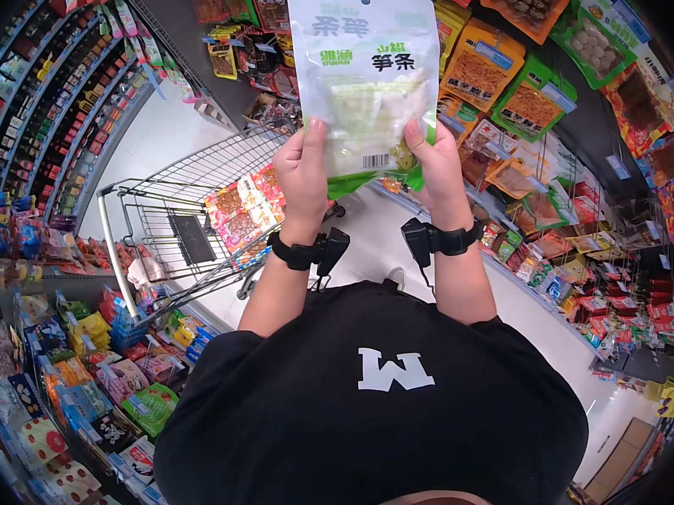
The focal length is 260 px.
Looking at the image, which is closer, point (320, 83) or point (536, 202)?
point (320, 83)

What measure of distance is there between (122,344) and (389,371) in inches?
55.12

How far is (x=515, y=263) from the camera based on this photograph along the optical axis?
1200 mm

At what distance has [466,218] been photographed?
30.0 cm

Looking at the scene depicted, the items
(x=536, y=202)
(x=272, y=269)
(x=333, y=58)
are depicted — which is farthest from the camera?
(x=536, y=202)

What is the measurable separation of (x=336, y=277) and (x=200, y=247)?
759 millimetres

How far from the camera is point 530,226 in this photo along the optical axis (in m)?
1.129

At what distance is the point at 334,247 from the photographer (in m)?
0.355

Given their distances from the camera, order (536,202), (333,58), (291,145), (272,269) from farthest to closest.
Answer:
(536,202), (272,269), (291,145), (333,58)

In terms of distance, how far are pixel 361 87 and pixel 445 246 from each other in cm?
22.5

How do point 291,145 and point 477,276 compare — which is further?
point 477,276

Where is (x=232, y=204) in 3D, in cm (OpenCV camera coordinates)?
(-45.3, -20.8, 105.3)

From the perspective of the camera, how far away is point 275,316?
346mm

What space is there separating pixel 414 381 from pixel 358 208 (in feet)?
4.553

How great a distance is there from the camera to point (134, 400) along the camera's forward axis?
1.800ft

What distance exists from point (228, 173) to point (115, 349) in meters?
1.092

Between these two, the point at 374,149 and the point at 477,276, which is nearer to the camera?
the point at 374,149

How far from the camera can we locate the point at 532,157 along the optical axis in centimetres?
63.8

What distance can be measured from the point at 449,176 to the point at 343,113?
0.135m

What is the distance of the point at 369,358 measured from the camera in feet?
0.928

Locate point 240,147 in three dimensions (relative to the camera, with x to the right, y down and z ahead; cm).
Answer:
(-36.2, -39.7, 87.4)

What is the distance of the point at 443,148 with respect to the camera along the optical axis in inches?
10.49

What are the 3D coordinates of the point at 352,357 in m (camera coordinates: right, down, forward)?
(0.018, 0.120, 0.278)
